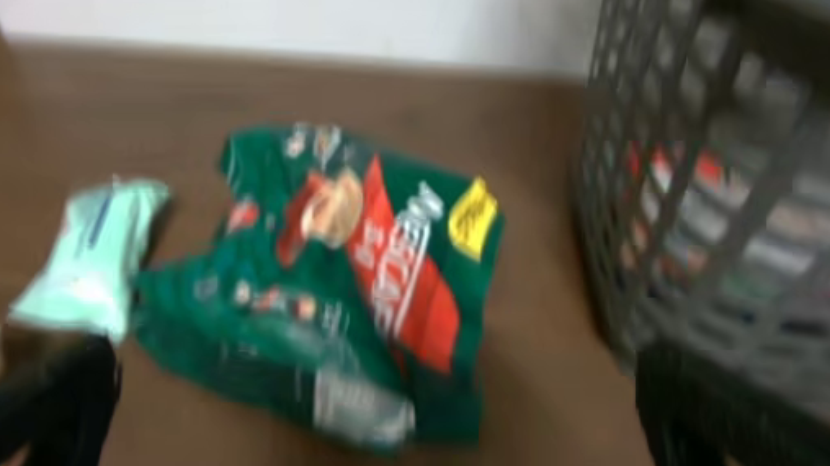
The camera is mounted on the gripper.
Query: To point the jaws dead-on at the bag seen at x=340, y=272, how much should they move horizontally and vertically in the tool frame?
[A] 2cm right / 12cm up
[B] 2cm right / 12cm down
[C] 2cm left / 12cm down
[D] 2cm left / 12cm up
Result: [C]
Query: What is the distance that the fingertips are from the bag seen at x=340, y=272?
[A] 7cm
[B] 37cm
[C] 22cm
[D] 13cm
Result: [C]
